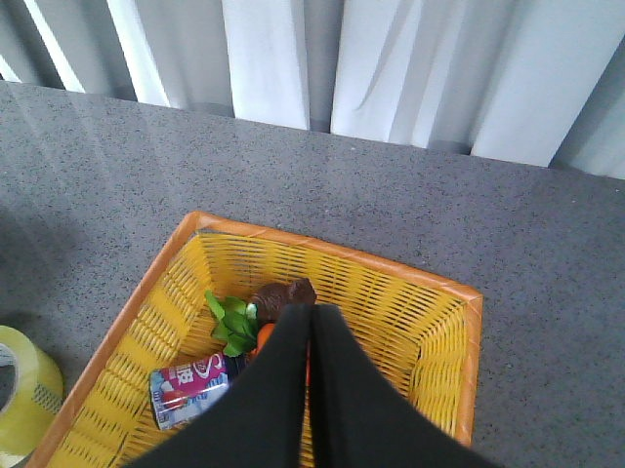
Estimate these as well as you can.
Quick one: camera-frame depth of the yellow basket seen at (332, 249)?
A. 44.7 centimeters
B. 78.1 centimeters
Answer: A. 44.7 centimeters
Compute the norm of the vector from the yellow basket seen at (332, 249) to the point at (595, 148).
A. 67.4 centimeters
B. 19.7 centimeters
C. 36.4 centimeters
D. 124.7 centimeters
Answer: C. 36.4 centimeters
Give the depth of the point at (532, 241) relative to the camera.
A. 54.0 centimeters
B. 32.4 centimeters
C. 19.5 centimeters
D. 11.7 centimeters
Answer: A. 54.0 centimeters
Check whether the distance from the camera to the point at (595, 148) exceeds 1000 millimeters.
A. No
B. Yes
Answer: A. No
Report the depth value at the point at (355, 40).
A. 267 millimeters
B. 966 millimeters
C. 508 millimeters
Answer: C. 508 millimeters
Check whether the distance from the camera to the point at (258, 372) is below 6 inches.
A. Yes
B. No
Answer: A. Yes
